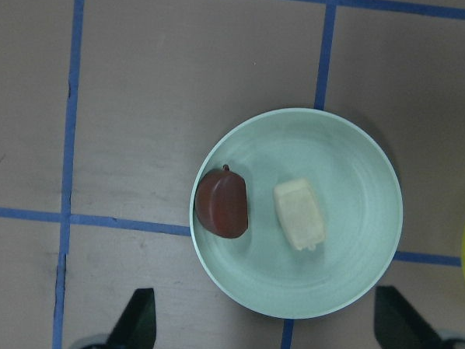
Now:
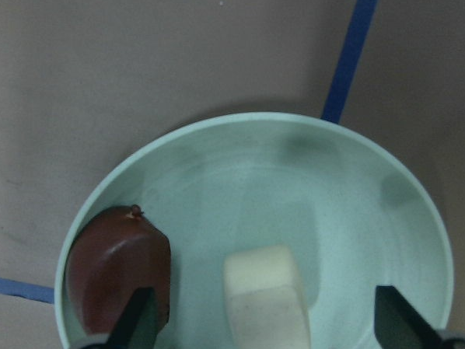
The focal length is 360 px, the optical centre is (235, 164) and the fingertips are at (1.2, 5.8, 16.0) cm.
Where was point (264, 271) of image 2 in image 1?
[293, 184]
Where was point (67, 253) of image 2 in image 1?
[194, 194]
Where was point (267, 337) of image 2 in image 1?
[300, 221]
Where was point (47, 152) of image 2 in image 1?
[176, 148]
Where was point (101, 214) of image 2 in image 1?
[208, 173]
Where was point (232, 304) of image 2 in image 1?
[279, 201]
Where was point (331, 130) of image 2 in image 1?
[316, 113]
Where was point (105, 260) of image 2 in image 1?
[216, 188]
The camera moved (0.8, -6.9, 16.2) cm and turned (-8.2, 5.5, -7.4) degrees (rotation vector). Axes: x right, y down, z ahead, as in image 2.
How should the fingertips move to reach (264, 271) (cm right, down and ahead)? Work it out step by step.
In image 1: (293, 184)
Lens distortion: small
Without the rotation = (293, 184) rotated by (8.2, -5.5, 7.4) degrees = (258, 138)
Disparity in y = 138 − 271 = -133 px
Pixels from centre = 138 − 164 = -26 px
Depth = (focal length × move down − pixels from centre × move ahead) / disparity = (360 × (-6.9) − (-26) × 16.2) / (-133) = (-2484 − (-421.2)) / (-133) = -2062.8 / (-133) = 15.5 cm
Right of the camera = (x − centre x) × depth / focal length = (264 − 235) × 15.5 / 360 = 1.2 cm
Down from the camera = (y − centre y) × depth / focal length = (271 − 164) × 15.5 / 360 = 4.6 cm
From the fingertips = (right, down, depth) − fingertips = (1.2, 4.6, 15.5) − (1.2, 5.8, 16.0) = (0.0, -1.2, -0.5) cm
Between the fingers? maybe
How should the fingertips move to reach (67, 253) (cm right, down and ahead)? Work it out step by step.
In image 1: (194, 194)
Lens distortion: small
Without the rotation = (194, 194) rotated by (8.2, -5.5, 7.4) degrees = (158, 135)
Disparity in y = 135 − 253 = -118 px
Pixels from centre = 135 − 164 = -29 px
Depth = (focal length × move down − pixels from centre × move ahead) / disparity = (360 × (-6.9) − (-29) × 16.2) / (-118) = (-2484 − (-469.8)) / (-118) = -2014.2 / (-118) = 17.1 cm
Right of the camera = (x − centre x) × depth / focal length = (67 − 235) × 17.1 / 360 = -8.0 cm
Down from the camera = (y − centre y) × depth / focal length = (253 − 164) × 17.1 / 360 = 4.2 cm
From the fingertips = (right, down, depth) − fingertips = (-8.0, 4.2, 17.1) − (1.2, 5.8, 16.0) = (-9.2, -1.6, 1.1) cm
Between the fingers? no
